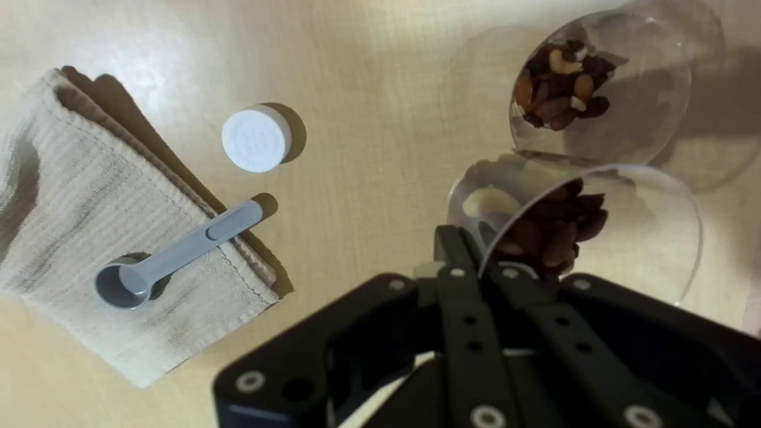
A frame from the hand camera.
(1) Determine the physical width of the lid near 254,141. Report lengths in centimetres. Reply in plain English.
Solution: Best guess: 4.8 cm.
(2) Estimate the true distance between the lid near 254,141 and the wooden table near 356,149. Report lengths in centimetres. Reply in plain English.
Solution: roughly 7.0 cm
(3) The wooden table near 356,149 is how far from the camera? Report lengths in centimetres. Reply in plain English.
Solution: I'd say 31.0 cm.
